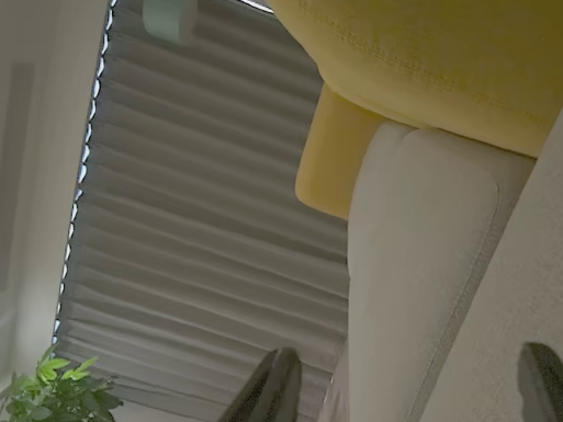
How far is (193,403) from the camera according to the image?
14.687 ft

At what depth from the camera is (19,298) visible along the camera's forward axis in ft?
14.65

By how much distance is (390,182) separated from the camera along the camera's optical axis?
1.42 metres

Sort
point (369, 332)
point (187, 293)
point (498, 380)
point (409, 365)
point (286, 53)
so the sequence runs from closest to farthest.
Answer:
point (498, 380) → point (409, 365) → point (369, 332) → point (286, 53) → point (187, 293)

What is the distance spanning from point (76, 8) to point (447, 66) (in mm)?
3943

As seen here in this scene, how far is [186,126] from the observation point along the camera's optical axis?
4.08 meters

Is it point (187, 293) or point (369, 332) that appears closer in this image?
point (369, 332)

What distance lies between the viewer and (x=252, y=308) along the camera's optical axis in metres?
4.25

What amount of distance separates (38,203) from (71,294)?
27.26 inches

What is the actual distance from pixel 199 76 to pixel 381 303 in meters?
3.36

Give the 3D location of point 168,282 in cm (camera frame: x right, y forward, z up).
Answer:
(-83.5, 430.8, -55.0)

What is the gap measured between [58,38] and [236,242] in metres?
1.69

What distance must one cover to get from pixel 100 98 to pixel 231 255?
1334 mm

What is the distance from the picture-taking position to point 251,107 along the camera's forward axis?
3.99 meters

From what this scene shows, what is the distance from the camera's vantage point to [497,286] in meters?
0.38

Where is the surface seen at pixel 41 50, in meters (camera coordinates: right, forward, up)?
(-1.462, 4.000, 0.964)

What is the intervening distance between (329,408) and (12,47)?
2.97m

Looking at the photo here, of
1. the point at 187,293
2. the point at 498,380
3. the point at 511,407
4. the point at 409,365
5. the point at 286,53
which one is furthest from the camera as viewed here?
the point at 187,293

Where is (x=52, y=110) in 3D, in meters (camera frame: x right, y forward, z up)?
(-1.488, 4.181, 0.634)

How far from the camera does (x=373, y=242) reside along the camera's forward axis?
1.29m

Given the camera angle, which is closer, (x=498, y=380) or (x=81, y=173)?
(x=498, y=380)

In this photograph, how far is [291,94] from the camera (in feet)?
12.91

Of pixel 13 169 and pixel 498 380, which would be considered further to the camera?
pixel 13 169
